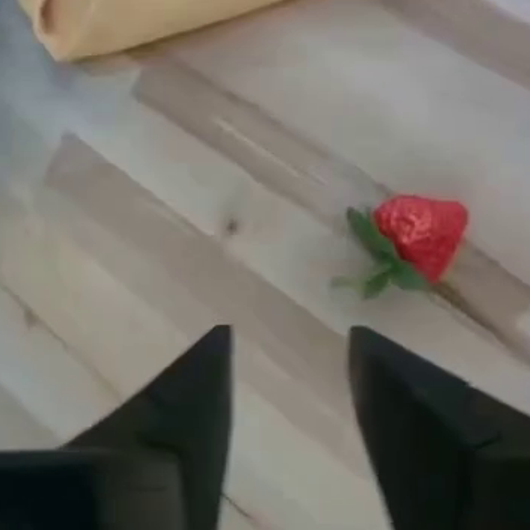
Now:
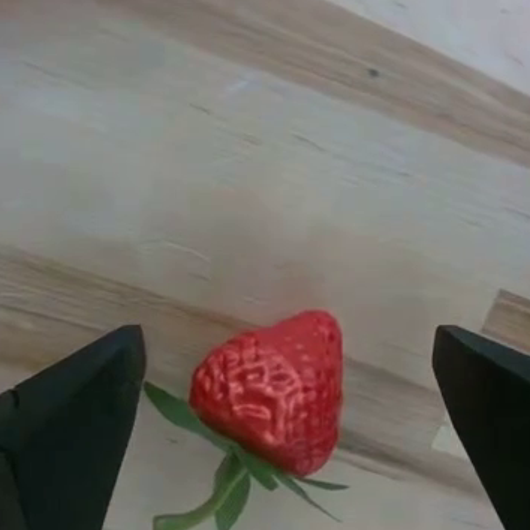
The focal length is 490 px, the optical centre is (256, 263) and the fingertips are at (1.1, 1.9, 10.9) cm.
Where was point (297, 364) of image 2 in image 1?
[433, 213]
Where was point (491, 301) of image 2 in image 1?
out of view
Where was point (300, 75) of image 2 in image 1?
[488, 62]
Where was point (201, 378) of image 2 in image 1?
[379, 208]
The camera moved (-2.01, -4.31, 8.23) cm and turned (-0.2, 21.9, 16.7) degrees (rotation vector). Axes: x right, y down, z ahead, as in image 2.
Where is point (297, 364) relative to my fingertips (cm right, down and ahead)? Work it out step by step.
Same point in image 1: (433, 213)
Lens distortion: small
Without the rotation = (433, 213) rotated by (0.2, -21.9, -16.7) degrees = (221, 194)
Parallax in y = 194 - 364 = -170 px
Pixels from centre = 194 - 263 = -69 px
Depth = (focal length × move down - pixels from centre × move ahead) / parallax = (490 × (-4.31) - (-69) × 8.23) / (-170) = (-2111.9 - (-567.87)) / (-170) = -1544.03 / (-170) = 9.1 cm
Right of the camera = (x - centre x) × depth / focal length = (297 - 256) × 9.1 / 490 = 0.8 cm
Down from the camera = (y - centre y) × depth / focal length = (364 - 263) × 9.1 / 490 = 1.9 cm
Offset = (right, down, depth) - fingertips = (0.8, 1.9, 9.1) - (1.1, 1.9, 10.9) = (-0.3, 0.0, -1.8) cm
Between the fingers? yes
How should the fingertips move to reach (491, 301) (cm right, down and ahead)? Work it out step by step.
Same point in image 1: out of view, so can't triangulate
Depth by eye ≈ 11.8 cm
Right of the camera = (x - centre x) × depth / focal length = (491 - 256) × 11.8 / 490 = 5.7 cm
Down from the camera = (y - centre y) × depth / focal length = (301 - 263) × 11.8 / 490 = 0.9 cm
Offset = (right, down, depth) - fingertips = (5.7, 0.9, 11.8) - (1.1, 1.9, 10.9) = (4.6, -1.0, 0.9) cm
Between the fingers? maybe
